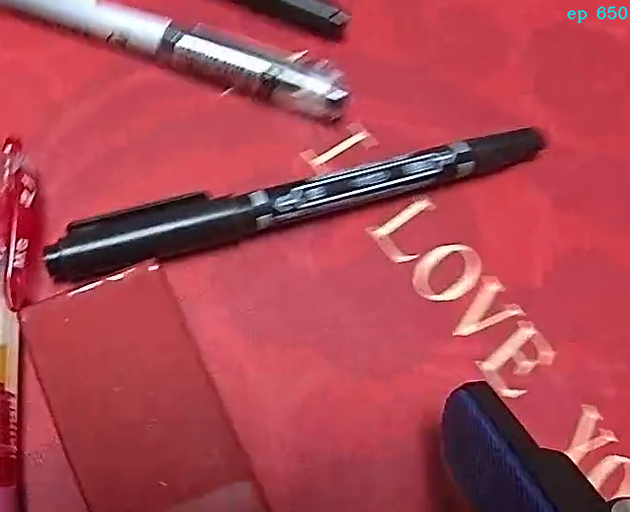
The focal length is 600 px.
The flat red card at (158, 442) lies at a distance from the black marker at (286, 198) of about 2.5 inches.
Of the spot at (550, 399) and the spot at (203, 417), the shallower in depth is the spot at (203, 417).
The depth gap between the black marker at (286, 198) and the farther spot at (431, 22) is 1.9 inches.
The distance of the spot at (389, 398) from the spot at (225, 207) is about 2.4 inches.
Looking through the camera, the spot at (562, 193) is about 6.8 inches away.
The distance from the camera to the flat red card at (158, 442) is 4.6 inches.
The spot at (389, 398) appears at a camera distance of 5.5 inches.
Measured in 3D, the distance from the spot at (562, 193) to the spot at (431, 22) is 2.9 inches.
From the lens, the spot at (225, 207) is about 5.6 inches away.
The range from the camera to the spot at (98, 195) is 5.8 inches.
